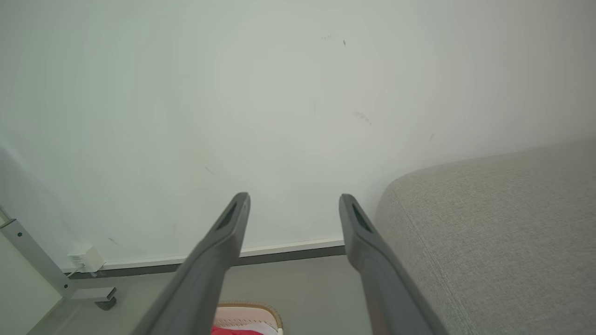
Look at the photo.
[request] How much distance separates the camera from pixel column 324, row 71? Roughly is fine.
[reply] 50cm
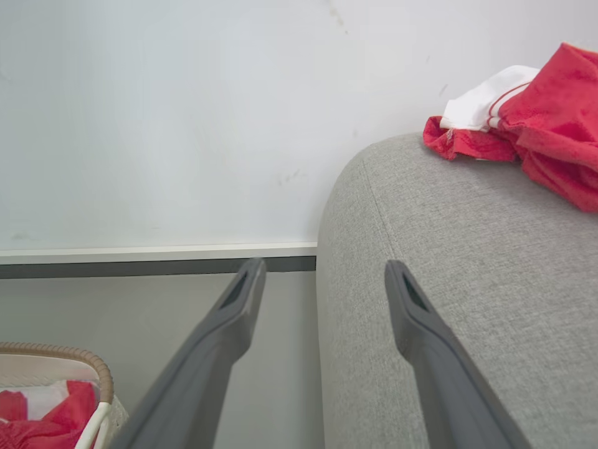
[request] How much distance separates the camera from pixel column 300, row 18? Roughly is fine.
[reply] 38cm
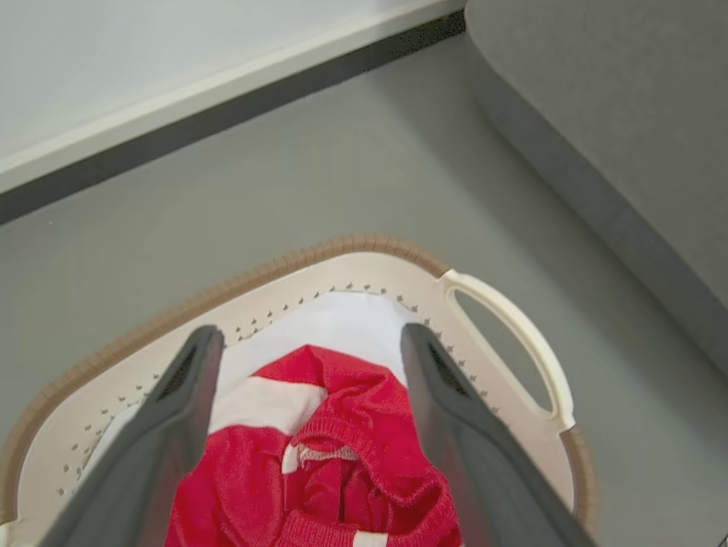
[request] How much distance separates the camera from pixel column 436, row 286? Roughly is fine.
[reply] 31cm
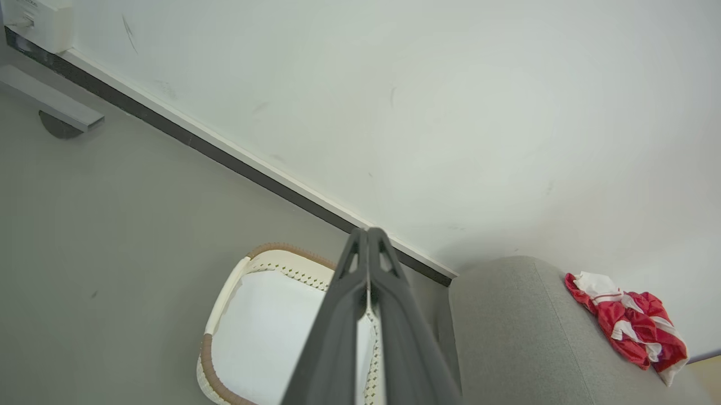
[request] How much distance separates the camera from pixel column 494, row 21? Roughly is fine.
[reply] 44cm
